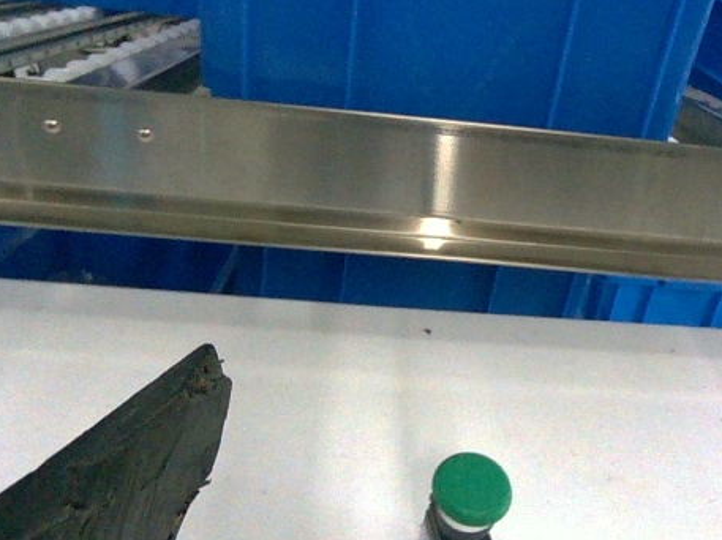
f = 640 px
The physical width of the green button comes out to 3.7 centimetres.
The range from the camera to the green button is 29.7 centimetres.
